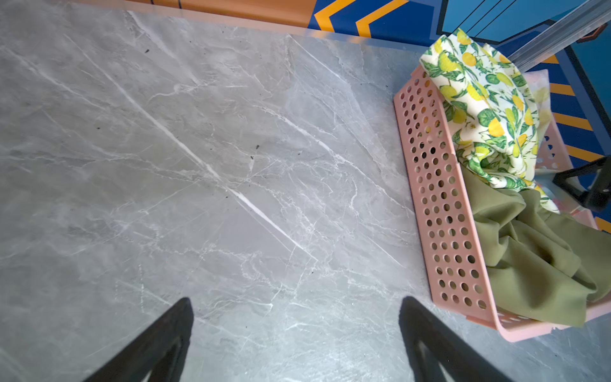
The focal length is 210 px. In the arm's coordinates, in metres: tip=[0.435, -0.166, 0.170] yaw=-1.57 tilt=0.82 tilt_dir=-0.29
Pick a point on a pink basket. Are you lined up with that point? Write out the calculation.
Pink basket: pixel (459, 281)
Spot straight below the gripper: (254, 281)
Gap right in the picture: about 0.238 m
Gap up in the picture: about -0.005 m
Picture right, in the arm's axes = (cos(yaw), sin(yaw)) = (cos(-1.57), sin(-1.57)) = (0.001, -1.000)
Picture up, in the arm's axes = (-sin(yaw), cos(yaw)) = (1.000, 0.001)
Move = gap right * picture right + gap up * picture up = 0.238 * (0.001, -1.000) + (-0.005) * (1.000, 0.001) = (-0.005, -0.238) m
Goal = tip + move = (0.435, -0.166) + (-0.005, -0.238) = (0.430, -0.404) m
Length of the move = sqrt((-0.005)^2 + (-0.238)^2) = 0.238 m
Lined up (within 0.02 m)? 0.238 >= 0.02, so no
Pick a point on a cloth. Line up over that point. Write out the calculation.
Cloth: pixel (516, 239)
Spot straight below the gripper: (254, 281)
Gap right in the picture: about 0.311 m
Gap up in the picture: about 0.041 m
Picture right, in the arm's axes = (cos(yaw), sin(yaw)) = (cos(-1.57), sin(-1.57)) = (0.001, -1.000)
Picture up, in the arm's axes = (-sin(yaw), cos(yaw)) = (1.000, 0.001)
Move = gap right * picture right + gap up * picture up = 0.311 * (0.001, -1.000) + 0.041 * (1.000, 0.001) = (0.041, -0.311) m
Goal = tip + move = (0.435, -0.166) + (0.041, -0.311) = (0.476, -0.477) m
Length of the move = sqrt(0.041^2 + (-0.311)^2) = 0.314 m
Lined up before the move (within 0.02 m)? 0.314 >= 0.02, so no
